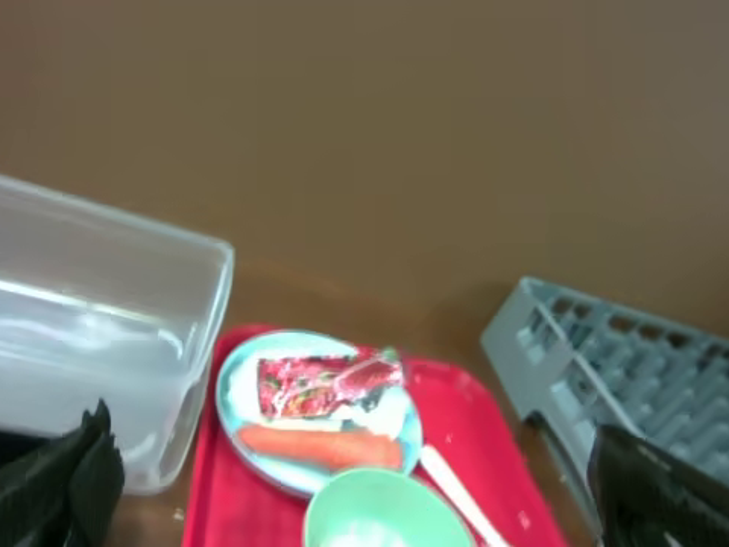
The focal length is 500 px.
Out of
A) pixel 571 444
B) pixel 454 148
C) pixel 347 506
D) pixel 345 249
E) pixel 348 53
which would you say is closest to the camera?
pixel 347 506

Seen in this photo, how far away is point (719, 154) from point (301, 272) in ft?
1.794

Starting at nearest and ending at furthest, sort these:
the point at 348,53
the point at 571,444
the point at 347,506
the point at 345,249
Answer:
the point at 347,506
the point at 571,444
the point at 348,53
the point at 345,249

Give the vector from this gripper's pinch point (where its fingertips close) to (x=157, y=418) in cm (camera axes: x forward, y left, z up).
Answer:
(27.7, 15.6, -7.7)

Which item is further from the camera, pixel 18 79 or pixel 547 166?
pixel 547 166

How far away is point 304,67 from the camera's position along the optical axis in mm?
525

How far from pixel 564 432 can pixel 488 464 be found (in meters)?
0.087

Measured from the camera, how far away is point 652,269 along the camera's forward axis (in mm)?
697

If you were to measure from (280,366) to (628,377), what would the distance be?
21.09 inches

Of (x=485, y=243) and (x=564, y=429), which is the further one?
(x=485, y=243)

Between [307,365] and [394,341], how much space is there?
7.41 inches

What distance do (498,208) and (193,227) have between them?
15.13 inches

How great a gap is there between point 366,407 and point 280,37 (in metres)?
0.381

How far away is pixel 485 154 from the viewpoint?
1.942 ft

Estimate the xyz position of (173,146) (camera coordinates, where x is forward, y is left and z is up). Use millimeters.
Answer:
(555, 217, 144)

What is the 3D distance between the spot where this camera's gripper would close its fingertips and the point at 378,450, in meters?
0.310

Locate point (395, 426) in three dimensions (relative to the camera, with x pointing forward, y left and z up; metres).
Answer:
(0.412, -0.026, -0.127)

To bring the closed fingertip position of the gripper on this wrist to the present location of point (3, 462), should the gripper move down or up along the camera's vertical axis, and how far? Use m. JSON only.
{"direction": "down", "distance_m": 0.078}

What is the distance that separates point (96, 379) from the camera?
0.379 meters

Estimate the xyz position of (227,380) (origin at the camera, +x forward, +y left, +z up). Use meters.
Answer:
(0.416, 0.117, -0.091)

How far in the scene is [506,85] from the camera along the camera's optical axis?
553 millimetres

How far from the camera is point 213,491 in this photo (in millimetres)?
343

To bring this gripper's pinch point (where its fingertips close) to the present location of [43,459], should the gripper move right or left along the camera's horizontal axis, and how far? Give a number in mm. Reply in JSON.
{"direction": "left", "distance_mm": 46}

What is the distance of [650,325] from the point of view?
0.723 m

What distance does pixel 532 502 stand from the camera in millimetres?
434

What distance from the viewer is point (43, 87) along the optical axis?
51.1 cm

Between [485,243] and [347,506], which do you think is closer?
[347,506]
